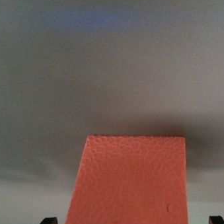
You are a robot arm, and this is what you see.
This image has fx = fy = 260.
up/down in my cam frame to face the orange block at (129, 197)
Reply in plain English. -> Go up.
